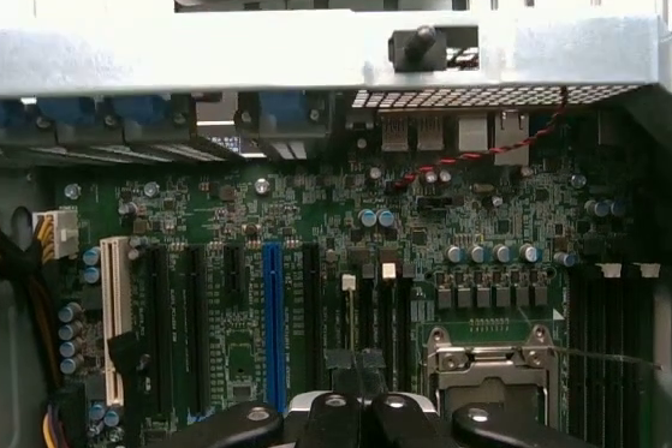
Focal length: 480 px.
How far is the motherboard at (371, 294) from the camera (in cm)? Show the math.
Real size ≈ 29.9 cm
Endpoints: (66, 305), (624, 286)
Apparent size = sqrt((624 - 66)^2 + (305 - 286)^2) = 558 px
Distance from the camera = focal length * real size / apparent size = 480 * 29.9 / 558 = 25.7 cm
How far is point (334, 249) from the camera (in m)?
0.254
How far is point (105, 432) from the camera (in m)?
0.254
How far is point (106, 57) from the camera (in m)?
0.100
